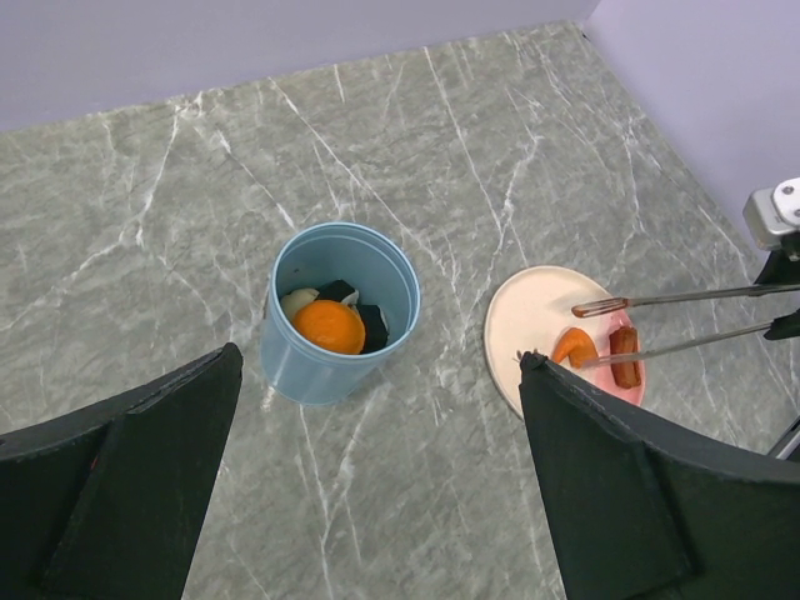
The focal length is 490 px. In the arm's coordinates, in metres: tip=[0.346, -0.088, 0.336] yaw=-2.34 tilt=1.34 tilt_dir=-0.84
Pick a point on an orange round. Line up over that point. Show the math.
Orange round: at (329, 325)
Spot straight below the gripper: (286, 476)
Gap right in the picture ≈ 0.013 m
Gap up in the picture ≈ 0.100 m
Picture right, in the arm's axes = (cos(yaw), sin(yaw)) = (cos(-2.34), sin(-2.34)) = (-0.696, -0.718)
Picture up, in the arm's axes = (-sin(yaw), cos(yaw)) = (0.718, -0.696)
Move = gap right × picture right + gap up × picture up = 0.013 × (-0.696, -0.718) + 0.100 × (0.718, -0.696) = (0.063, -0.079) m
Target = tip + move = (0.346, -0.088) + (0.063, -0.079) = (0.409, -0.167) m
Distance to move = √(0.063² + (-0.079)²) = 0.101 m
Already lined up (within 0.02 m)? 0.101 ≥ 0.02, so no
